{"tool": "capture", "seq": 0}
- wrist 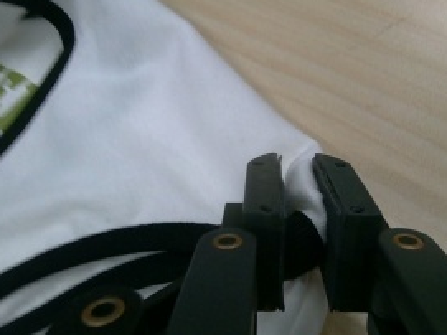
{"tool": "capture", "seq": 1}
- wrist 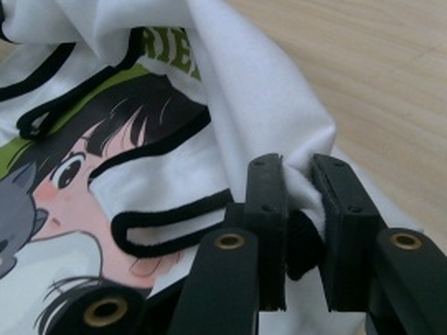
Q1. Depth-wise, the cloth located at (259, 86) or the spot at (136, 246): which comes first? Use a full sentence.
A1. For the cloth located at (259, 86) versus the spot at (136, 246), closer to the camera is the cloth located at (259, 86).

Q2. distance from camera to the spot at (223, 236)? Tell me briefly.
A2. The spot at (223, 236) sits 7.1 centimetres from the camera.

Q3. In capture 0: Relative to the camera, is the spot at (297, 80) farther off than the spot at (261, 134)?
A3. Yep

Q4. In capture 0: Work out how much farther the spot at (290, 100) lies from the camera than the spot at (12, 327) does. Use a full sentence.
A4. Measured from the camera, the spot at (290, 100) sits behind the spot at (12, 327) by 4.0 centimetres.

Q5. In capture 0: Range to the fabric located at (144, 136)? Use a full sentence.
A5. From the lens, the fabric located at (144, 136) is about 12.6 centimetres away.

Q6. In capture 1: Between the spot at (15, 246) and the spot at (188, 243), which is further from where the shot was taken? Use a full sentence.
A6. Of the spot at (188, 243) and the spot at (15, 246), the one with the larger depth is the spot at (15, 246).

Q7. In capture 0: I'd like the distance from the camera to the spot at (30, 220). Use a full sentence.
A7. Relative to the camera, the spot at (30, 220) sits at a depth of 11.5 centimetres.

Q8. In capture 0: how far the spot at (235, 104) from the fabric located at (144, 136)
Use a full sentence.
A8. Taking depth into account, the spot at (235, 104) and the fabric located at (144, 136) are 3.3 centimetres apart.

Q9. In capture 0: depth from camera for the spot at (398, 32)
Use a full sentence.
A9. The spot at (398, 32) lies at roughly 14.2 centimetres from the camera.

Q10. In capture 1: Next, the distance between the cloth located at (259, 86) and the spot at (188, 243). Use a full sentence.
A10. The estimated distance from the spot at (188, 243) to the cloth located at (259, 86) is 7.7 centimetres.

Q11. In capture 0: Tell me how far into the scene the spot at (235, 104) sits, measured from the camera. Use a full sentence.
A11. The picture puts the spot at (235, 104) at a depth of 11.8 centimetres.

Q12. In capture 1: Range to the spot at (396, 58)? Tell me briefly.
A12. The scene depth at the spot at (396, 58) is 18.3 centimetres.

